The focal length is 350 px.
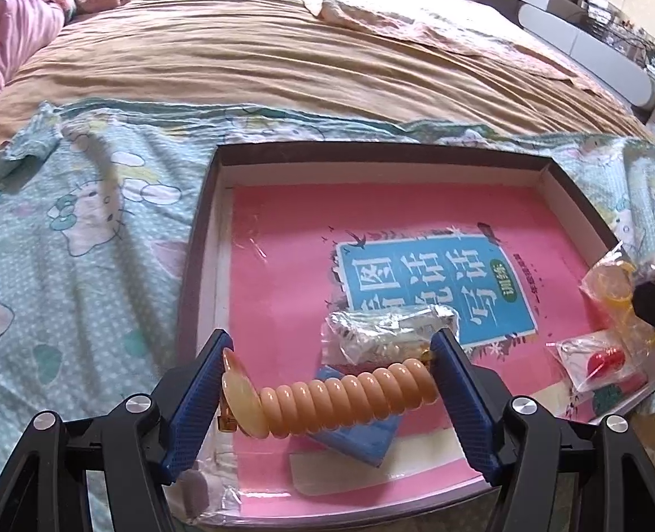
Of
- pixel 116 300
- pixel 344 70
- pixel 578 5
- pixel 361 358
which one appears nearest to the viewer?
pixel 361 358

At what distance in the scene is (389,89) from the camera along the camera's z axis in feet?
1.30

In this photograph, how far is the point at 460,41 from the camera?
22.52 inches

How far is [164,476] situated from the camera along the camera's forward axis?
6.0 centimetres

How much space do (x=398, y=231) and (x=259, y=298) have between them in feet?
0.35

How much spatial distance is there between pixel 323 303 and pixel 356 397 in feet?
0.32

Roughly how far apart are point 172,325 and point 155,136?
0.21 meters

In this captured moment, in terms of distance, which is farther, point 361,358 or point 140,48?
point 140,48

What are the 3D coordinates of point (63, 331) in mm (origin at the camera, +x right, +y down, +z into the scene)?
(-161, 42, 164)

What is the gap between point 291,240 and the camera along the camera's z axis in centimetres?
22.2

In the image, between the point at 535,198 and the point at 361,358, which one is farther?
the point at 535,198

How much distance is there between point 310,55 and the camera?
441 millimetres

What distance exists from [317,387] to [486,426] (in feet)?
0.17

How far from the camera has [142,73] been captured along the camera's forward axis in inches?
15.31

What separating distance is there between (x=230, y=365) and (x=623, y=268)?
26.6cm

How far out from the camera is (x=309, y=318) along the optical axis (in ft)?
0.62

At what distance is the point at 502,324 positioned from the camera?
7.64 inches

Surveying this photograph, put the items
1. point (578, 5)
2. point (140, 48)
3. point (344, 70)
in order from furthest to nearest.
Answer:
point (578, 5), point (140, 48), point (344, 70)

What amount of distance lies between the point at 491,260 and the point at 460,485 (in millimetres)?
151

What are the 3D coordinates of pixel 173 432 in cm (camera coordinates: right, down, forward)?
(-3.6, 3.9, 6.8)

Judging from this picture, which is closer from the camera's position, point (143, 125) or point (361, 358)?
point (361, 358)

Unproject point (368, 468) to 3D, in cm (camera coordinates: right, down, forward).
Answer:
(1.9, 9.3, 14.0)

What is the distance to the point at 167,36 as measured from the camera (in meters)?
0.50
